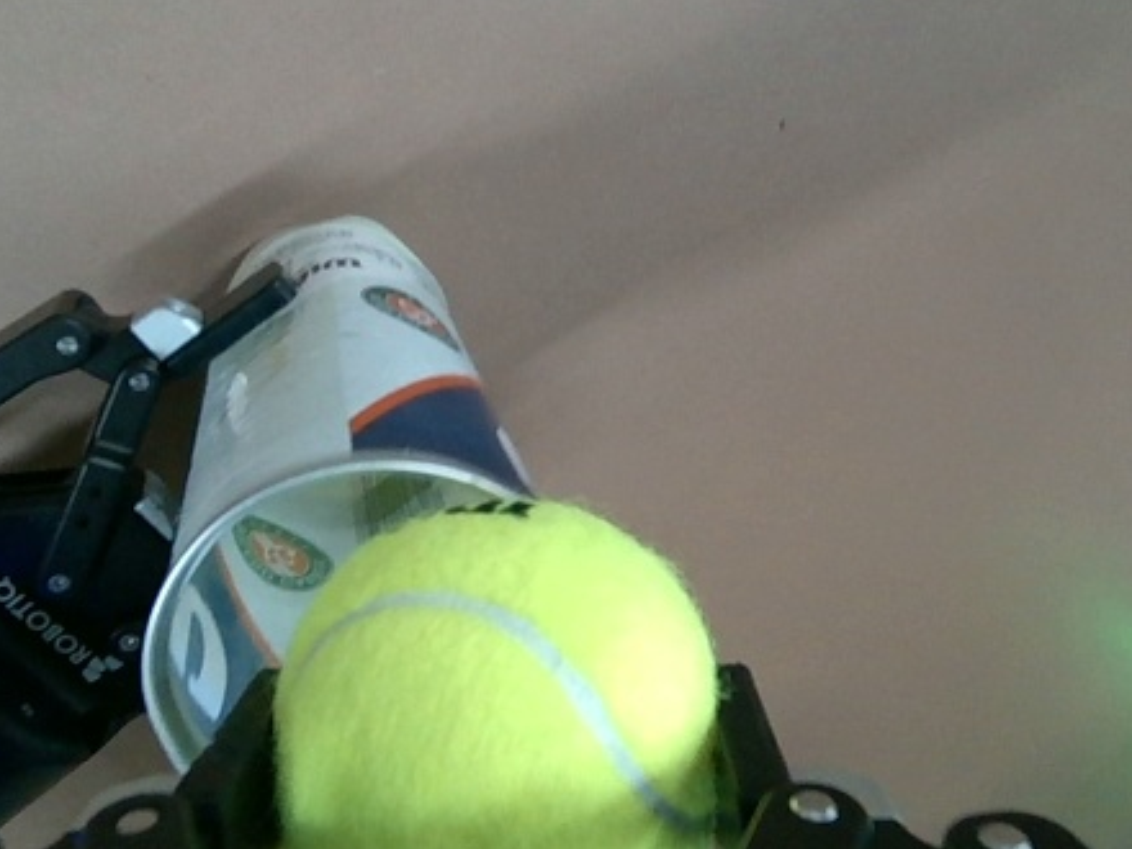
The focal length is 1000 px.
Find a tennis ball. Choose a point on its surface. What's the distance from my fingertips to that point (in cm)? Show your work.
Where the fingertips would meet: pixel (501, 706), depth ≈ 16.4 cm
Tennis ball: pixel (495, 693), depth ≈ 12.2 cm
Ahead = object depth − fingertip depth = 12.2 − 16.4 = -4.2 cm
Right of the fingertips ≈ 0.2 cm
Down from the fingertips ≈ -1.7 cm
Straight-line distance = √(ahead² + right² + down²) = √((-4.2)² + 0.2² + (-1.7)²) = 4.5 cm
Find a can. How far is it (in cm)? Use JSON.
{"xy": [346, 428], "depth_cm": 17.0}
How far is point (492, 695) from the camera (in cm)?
12.2
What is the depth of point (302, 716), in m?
0.13
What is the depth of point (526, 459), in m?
0.40
